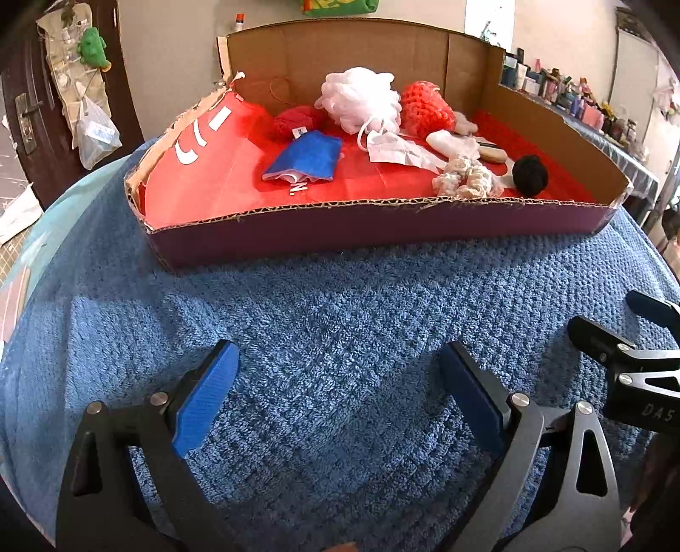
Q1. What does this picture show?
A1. A black gripper is held over a blue textured cloth, in front of an open box with a red lining that holds several small soft-looking items.

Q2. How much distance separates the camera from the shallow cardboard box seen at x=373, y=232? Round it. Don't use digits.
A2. twelve centimetres

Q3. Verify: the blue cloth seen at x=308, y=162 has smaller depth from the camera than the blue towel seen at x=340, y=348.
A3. no

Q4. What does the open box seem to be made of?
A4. Corrugated cardboard

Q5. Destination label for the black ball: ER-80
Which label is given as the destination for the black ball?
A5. The black ball's destination label is ER-80.

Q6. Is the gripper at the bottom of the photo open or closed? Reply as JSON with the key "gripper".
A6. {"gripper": "open"}

